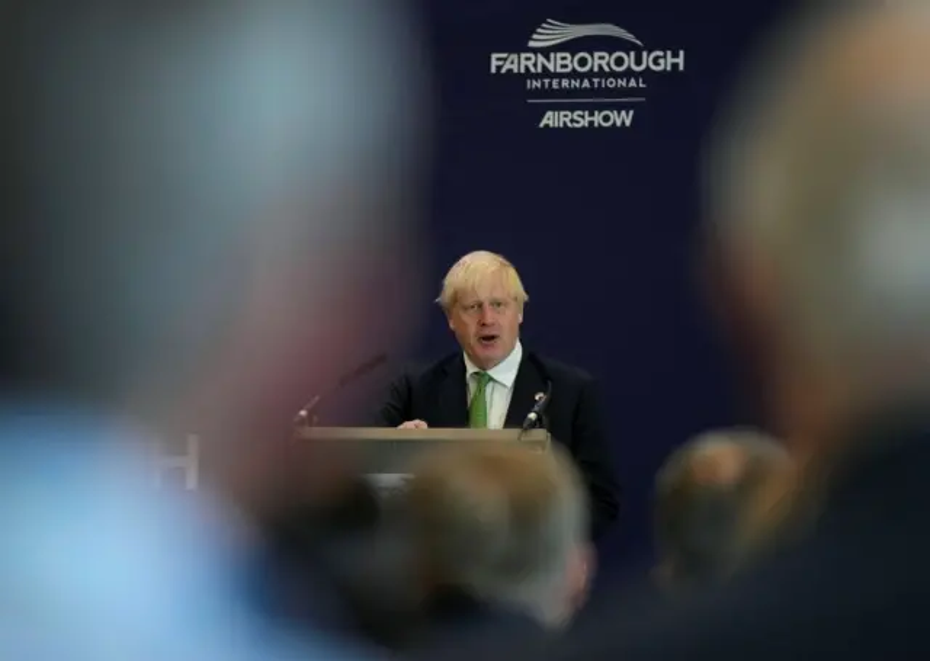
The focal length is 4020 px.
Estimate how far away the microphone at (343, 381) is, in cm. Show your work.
Edges: (295, 425), (383, 352)
Actual size parallel to the image plane: about 23.2 cm
Size in the image = sqrt((383 - 295)^2 + (425 - 352)^2) = 114 px
Depth = focal length * actual size / size in the image = 4020 * 23.2 / 114 = 818.1 cm
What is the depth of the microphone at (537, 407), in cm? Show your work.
Edges: (549, 380), (531, 430)
Actual size parallel to the image plane: about 10.0 cm
Size in the image = sqrt((549 - 531)^2 + (430 - 380)^2) = 53 px
Depth = focal length * actual size / size in the image = 4020 * 10.0 / 53 = 758.5 cm
